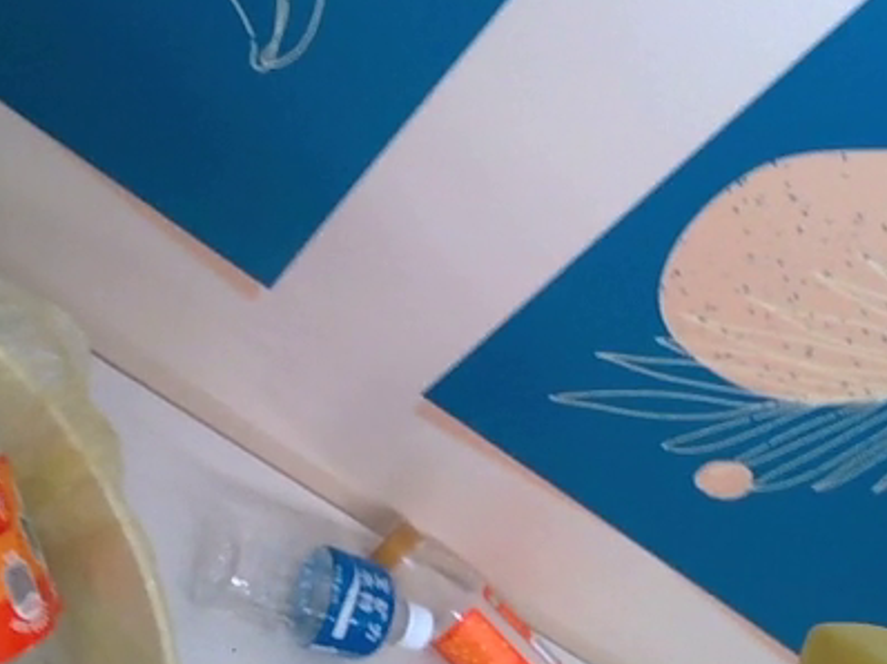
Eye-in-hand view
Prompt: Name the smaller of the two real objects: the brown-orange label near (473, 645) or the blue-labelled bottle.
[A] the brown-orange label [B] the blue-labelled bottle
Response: [A]

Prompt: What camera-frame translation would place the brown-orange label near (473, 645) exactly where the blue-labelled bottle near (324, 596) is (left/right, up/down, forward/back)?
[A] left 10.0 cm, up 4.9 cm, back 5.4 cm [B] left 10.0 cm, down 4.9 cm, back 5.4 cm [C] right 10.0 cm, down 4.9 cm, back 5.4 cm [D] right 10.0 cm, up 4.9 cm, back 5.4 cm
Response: [A]

